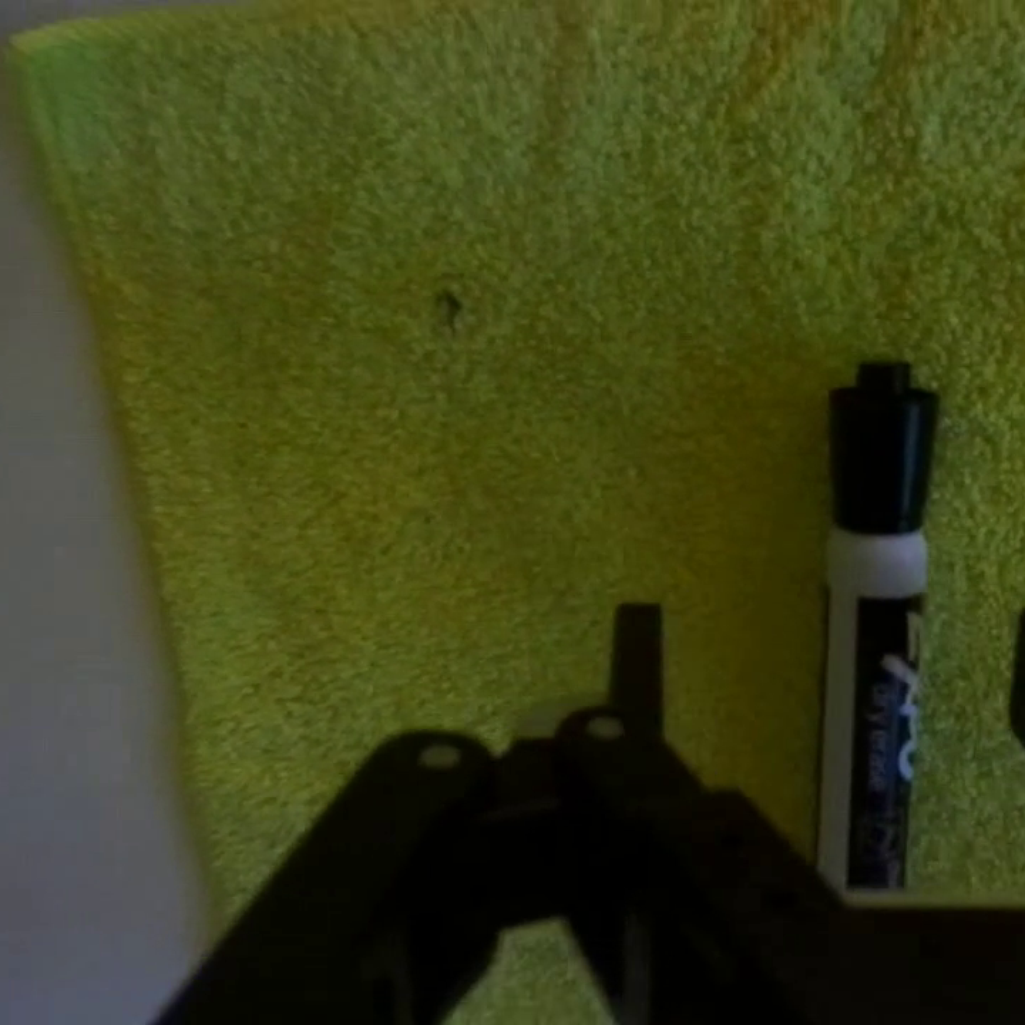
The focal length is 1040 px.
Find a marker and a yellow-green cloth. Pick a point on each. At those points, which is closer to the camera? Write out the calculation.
Marker: pixel (883, 414), depth ≈ 16.5 cm
Yellow-green cloth: pixel (504, 246), depth ≈ 19.1 cm
Compare the depths: 16.5 < 19.1
Closer to the camera: marker
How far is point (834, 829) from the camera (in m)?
0.19
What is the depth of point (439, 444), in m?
0.20
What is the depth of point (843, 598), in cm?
17.4
